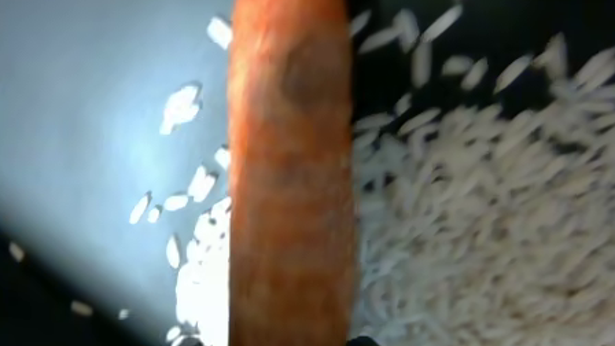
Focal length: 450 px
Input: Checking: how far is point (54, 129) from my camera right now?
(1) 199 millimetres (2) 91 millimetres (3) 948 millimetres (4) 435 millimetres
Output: 2
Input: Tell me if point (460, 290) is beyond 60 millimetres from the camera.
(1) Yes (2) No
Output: 1
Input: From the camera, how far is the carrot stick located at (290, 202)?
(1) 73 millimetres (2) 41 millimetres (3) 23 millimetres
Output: 1
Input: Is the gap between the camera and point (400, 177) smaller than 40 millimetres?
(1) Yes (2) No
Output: 2
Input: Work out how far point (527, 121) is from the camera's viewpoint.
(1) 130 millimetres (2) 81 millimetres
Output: 2
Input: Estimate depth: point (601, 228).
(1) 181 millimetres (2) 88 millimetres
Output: 2
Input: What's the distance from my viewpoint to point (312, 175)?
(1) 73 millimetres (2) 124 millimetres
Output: 1
